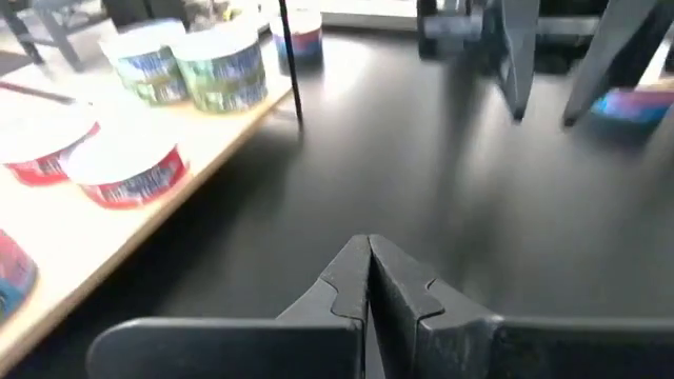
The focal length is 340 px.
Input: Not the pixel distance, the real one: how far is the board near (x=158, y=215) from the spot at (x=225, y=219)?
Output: 6.0 cm
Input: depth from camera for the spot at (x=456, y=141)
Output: 37.2 cm
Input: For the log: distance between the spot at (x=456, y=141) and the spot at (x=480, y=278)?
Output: 17.2 cm
